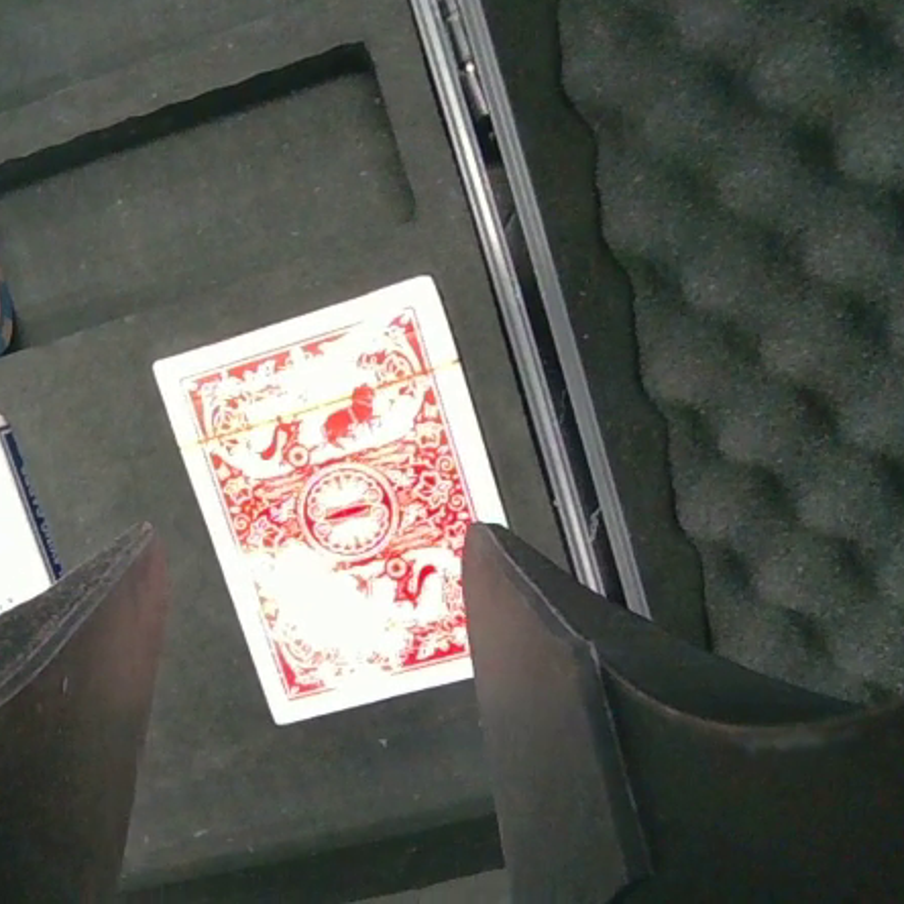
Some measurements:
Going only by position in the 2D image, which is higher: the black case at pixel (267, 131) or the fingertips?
the black case at pixel (267, 131)
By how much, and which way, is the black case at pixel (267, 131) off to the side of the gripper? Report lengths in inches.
left by 0.4 in
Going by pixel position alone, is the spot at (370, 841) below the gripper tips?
yes
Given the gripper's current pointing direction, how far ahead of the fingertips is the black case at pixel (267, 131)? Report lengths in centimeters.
11.0 cm
